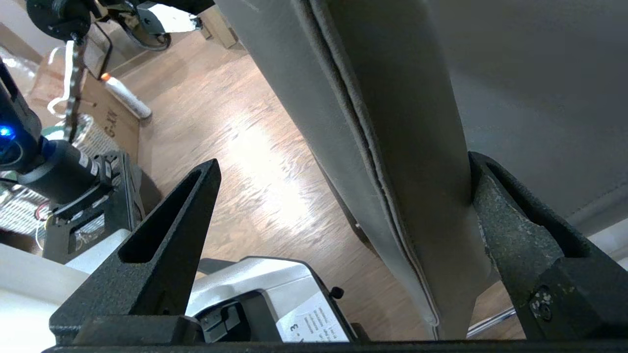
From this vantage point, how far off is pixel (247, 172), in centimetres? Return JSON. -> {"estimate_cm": 114.5}
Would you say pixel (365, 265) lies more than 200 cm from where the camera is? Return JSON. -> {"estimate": false}
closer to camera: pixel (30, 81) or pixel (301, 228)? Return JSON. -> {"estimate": "pixel (301, 228)"}
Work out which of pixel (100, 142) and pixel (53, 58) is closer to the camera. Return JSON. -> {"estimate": "pixel (100, 142)"}
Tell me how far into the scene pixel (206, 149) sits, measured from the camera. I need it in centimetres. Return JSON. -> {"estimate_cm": 127.7}
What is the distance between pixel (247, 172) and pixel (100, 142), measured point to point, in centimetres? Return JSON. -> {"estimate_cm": 45.6}
